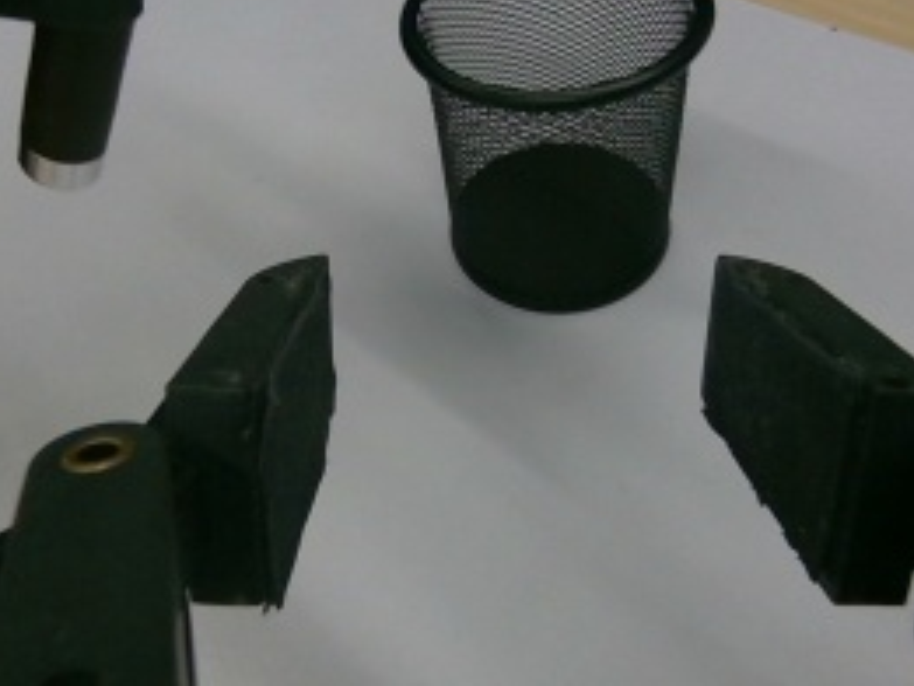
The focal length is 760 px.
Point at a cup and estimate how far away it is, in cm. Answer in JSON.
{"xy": [558, 110], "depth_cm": 19.5}
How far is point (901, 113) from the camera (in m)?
0.31
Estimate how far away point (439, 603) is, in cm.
21.4
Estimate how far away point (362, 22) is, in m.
0.40
